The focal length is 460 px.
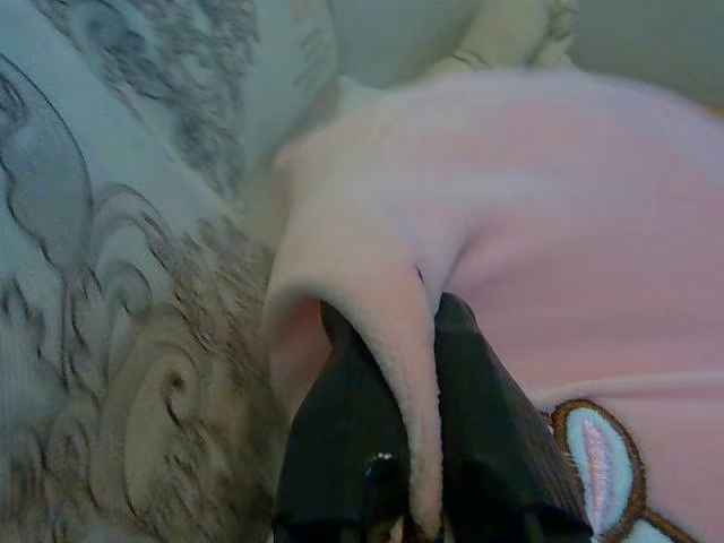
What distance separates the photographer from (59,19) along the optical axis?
0.720 ft

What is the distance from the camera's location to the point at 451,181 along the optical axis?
4.81 inches

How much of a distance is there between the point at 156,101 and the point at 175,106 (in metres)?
0.026

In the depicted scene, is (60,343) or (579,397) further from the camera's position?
(60,343)

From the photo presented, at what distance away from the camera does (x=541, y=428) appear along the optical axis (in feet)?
0.199

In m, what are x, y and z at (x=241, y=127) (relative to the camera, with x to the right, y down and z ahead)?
(-0.120, -0.142, 0.449)

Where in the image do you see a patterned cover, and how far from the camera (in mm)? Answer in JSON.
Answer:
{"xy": [103, 226], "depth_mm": 229}

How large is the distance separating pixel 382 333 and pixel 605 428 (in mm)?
55

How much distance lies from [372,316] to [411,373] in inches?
0.41

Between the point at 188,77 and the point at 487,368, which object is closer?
the point at 487,368

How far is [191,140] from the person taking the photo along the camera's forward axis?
0.346 meters

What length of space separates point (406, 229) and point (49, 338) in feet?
0.530

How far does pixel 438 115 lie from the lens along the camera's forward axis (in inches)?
5.92

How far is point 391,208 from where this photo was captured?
0.337 feet

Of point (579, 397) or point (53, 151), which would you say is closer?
point (579, 397)

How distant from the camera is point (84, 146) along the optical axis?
226mm

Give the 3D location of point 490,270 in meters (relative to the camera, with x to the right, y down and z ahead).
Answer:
(0.030, -0.001, 0.109)

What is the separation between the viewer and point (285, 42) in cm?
61.1
